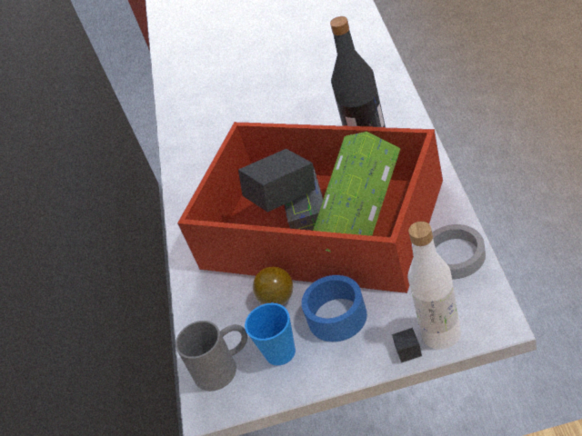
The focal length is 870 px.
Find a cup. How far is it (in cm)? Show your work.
Position in the image: (268, 327)
Edge pixels: (256, 307), (293, 357)
Span in pixels = √((293 − 256)² + (357 − 307)²) = 62 px
Physical span ≈ 9.6 cm
Distance = focal length × physical span / span in pixels = 870 × 9.6 / 62 = 134.7 cm
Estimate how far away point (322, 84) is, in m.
1.842
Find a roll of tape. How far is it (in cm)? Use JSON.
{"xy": [466, 235], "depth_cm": 143.2}
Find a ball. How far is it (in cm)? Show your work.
Position in the image: (273, 286)
Edge pixels: (253, 286), (292, 286)
Span in pixels = 292 − 253 = 39 px
Physical span ≈ 6.3 cm
Distance = focal length × physical span / span in pixels = 870 × 6.3 / 39 = 140.5 cm
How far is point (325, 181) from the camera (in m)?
1.622
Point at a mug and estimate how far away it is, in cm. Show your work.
Position in the image: (215, 361)
Edge pixels: (196, 385), (216, 326)
Span in pixels = √((216 − 196)² + (385 − 326)²) = 62 px
Physical span ≈ 9.8 cm
Distance = focal length × physical span / span in pixels = 870 × 9.8 / 62 = 137.5 cm
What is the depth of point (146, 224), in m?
2.834
